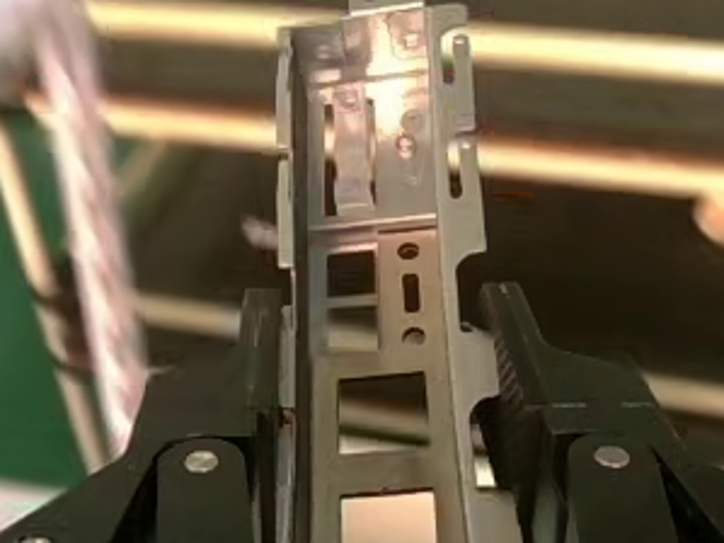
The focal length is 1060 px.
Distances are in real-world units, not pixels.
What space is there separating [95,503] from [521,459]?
5.6cm

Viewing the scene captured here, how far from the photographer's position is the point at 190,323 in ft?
4.220

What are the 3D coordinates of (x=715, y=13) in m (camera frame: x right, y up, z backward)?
(0.352, 0.257, -1.079)

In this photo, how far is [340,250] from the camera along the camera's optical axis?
0.585 feet

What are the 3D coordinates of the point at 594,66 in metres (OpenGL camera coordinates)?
(0.200, 0.177, -0.932)

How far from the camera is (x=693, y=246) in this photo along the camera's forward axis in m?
1.420

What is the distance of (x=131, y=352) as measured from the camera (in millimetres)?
634

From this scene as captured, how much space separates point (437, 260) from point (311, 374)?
0.093ft

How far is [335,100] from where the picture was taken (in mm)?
194

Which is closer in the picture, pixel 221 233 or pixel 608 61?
pixel 608 61

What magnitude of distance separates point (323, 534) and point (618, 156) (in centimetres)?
85.4

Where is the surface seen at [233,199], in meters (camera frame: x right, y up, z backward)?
(-0.182, 0.099, -1.485)

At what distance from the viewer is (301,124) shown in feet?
0.630

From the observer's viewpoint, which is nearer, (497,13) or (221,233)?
(497,13)

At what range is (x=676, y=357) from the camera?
48.91 inches

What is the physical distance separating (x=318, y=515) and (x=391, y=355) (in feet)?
0.097

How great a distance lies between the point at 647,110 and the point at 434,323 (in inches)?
33.14

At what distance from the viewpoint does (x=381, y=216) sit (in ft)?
0.591

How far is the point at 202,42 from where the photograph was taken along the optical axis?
109.1 cm
